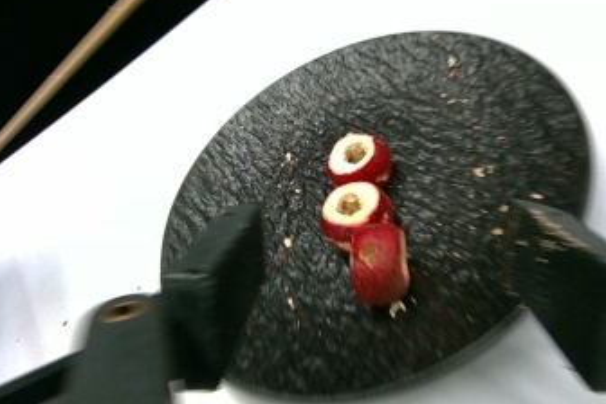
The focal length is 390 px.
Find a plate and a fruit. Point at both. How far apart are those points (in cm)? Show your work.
Plate: pixel (471, 112), depth ≈ 19.2 cm
Fruit: pixel (358, 206), depth ≈ 17.2 cm
Offset in the image plane ≈ 7.2 cm
Depth offset = 19.2 - 17.2 = 2.0 cm
Straight-line distance = √(offset in the image plane² + depth offset²) = √(7.2² + 2.0²) = 7.5 cm
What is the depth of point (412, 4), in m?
0.303
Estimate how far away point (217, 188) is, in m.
0.229
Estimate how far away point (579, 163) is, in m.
0.146
